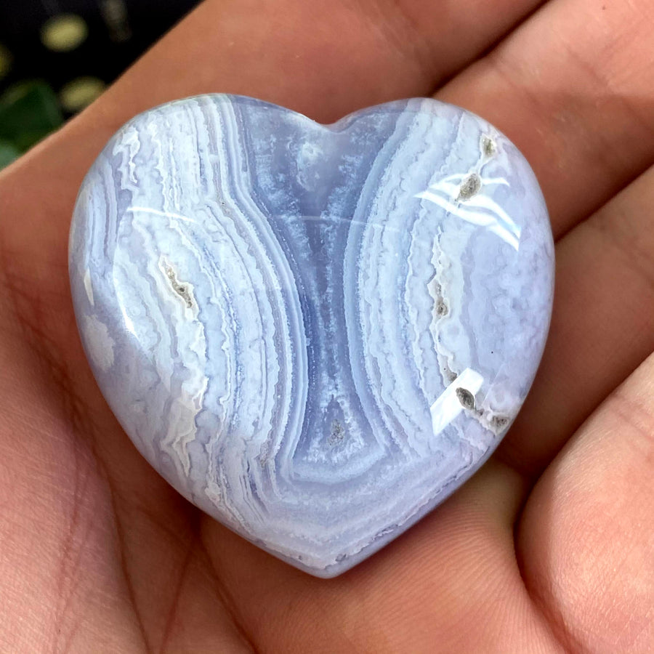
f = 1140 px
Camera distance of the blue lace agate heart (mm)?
105
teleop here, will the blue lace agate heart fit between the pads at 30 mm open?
no
